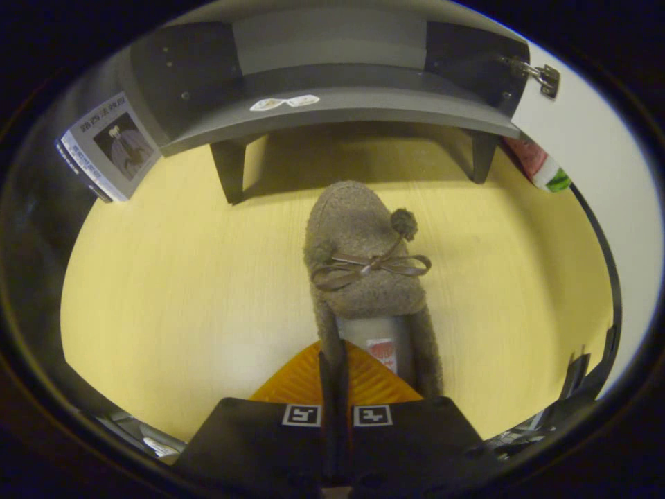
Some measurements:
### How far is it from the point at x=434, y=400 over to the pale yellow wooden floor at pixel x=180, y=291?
0.247 meters.

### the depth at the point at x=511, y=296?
0.172 meters.

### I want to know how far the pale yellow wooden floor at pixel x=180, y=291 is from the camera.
0.201 meters.

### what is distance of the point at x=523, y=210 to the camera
0.224 meters.

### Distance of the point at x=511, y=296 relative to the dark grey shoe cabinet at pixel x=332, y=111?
0.249 meters.

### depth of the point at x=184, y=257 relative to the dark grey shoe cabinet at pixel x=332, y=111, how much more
0.086 meters.

